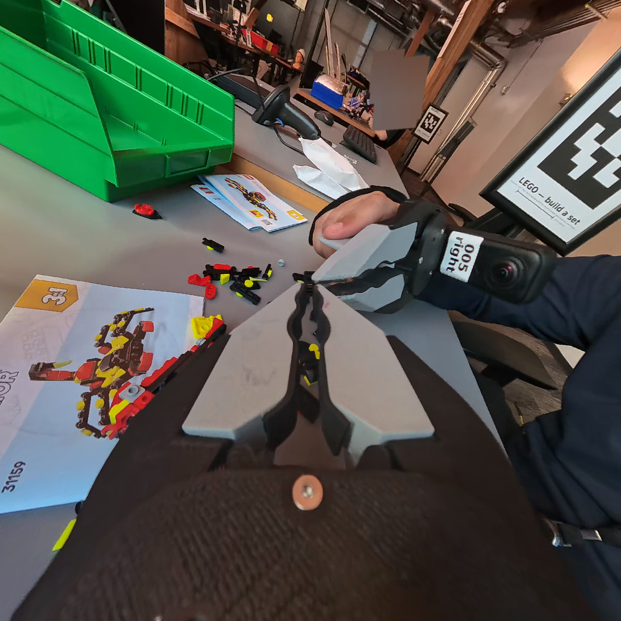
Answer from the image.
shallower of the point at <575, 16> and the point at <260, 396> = the point at <260, 396>
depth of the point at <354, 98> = 2.4 meters
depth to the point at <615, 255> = 2.4 meters
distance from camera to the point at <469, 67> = 4.9 meters
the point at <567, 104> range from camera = 0.5 meters
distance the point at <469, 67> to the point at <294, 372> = 7.4 meters
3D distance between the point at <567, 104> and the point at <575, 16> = 5.3 meters
